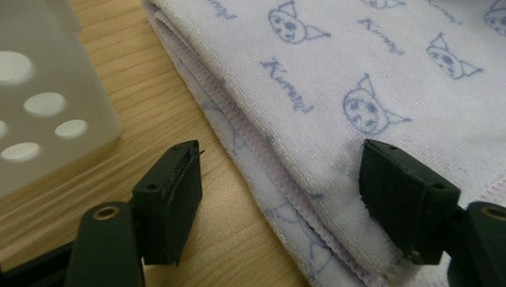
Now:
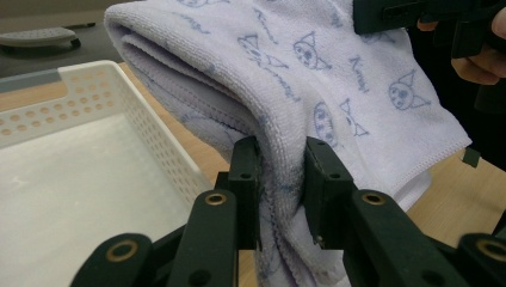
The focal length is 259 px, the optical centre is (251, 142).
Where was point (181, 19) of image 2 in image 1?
moved
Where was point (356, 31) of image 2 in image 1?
moved
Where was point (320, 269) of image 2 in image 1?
moved
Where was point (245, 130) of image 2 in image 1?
moved
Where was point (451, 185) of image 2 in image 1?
out of view
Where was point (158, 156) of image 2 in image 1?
out of view
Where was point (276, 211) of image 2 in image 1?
moved
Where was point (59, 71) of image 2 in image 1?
out of view
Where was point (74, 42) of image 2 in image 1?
out of view
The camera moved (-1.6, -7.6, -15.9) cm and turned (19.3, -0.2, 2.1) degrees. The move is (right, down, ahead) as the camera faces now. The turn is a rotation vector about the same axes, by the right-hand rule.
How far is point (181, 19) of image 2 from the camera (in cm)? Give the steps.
Match in image 1: it moved, so can't triangulate
Depth ≈ 9.4 cm
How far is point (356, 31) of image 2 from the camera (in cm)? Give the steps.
Match in image 1: it moved, so can't triangulate
Depth ≈ 18.1 cm
